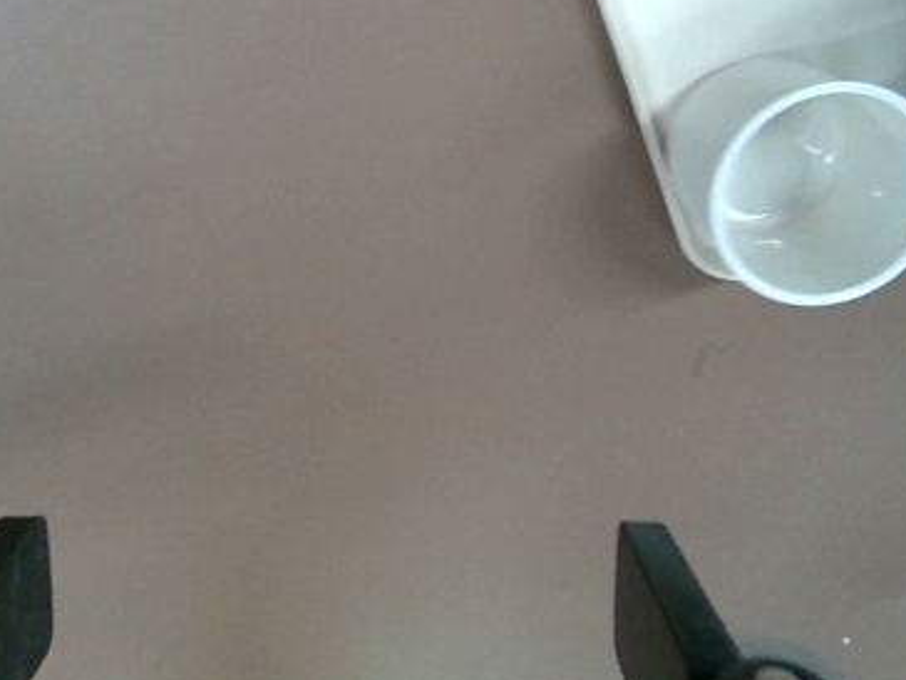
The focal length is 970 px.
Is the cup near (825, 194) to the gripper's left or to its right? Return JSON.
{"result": "right"}
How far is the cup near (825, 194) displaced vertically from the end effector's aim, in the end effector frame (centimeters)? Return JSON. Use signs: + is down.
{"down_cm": -4.2}
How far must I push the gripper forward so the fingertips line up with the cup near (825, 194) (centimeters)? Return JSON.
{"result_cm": 31.4}
